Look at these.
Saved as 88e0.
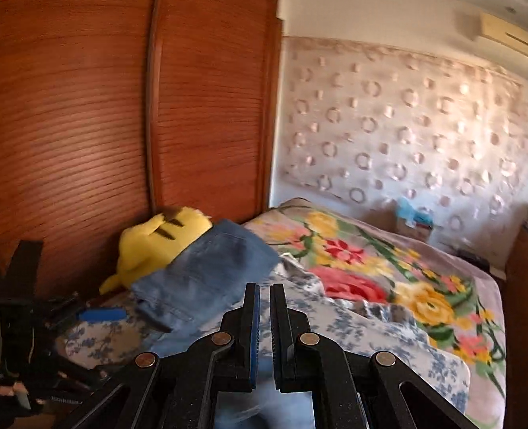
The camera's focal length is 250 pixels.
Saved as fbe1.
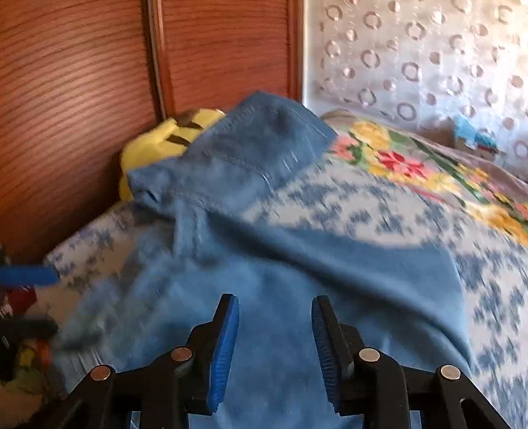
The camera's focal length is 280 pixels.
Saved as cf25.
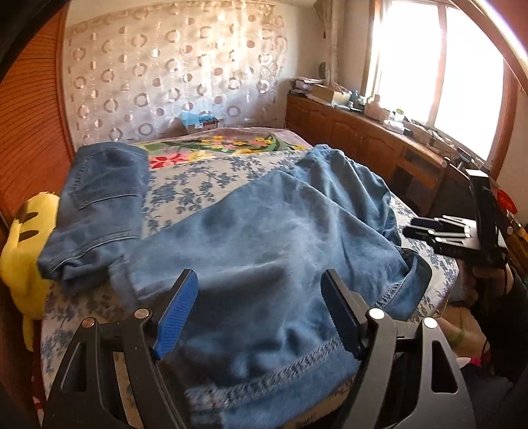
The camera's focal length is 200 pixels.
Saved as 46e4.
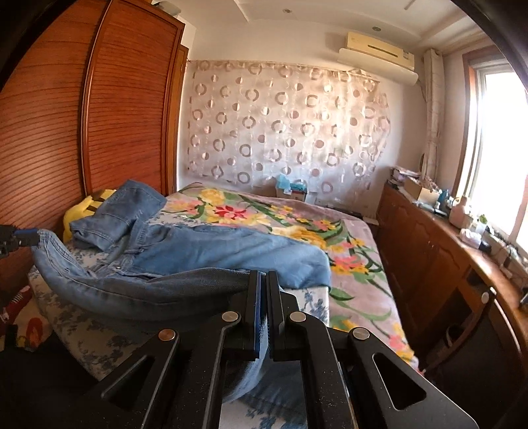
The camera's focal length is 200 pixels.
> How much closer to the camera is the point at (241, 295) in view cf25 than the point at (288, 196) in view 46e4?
77.4 in
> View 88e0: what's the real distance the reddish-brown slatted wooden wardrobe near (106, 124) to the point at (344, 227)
approximately 49.8 in
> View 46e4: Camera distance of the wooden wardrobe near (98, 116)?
approximately 29.2 in
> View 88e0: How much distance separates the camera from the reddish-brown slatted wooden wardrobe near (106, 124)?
approximately 27.7 in
